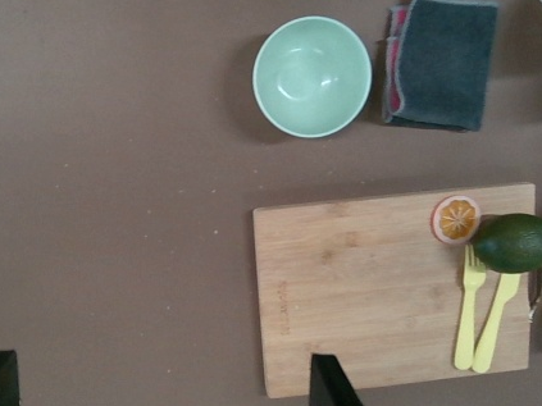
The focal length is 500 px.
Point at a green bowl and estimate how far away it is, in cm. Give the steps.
Position in the image: (310, 71)
Opposite edges: (312, 17), (312, 137)
Apparent size = 137 - 17 = 120 px
Physical size ≈ 12.0 cm
Depth = focal length × physical size / apparent size = 500 × 12.0 / 120 = 50.0 cm
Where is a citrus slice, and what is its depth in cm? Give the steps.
Position in the image: (456, 215)
Opposite edges: (456, 195), (456, 243)
Apparent size = 243 - 195 = 48 px
Physical size ≈ 5.7 cm
Depth = focal length × physical size / apparent size = 500 × 5.7 / 48 = 59.4 cm
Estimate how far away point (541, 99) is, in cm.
56.0
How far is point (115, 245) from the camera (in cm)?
57.4
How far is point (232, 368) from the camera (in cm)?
60.6
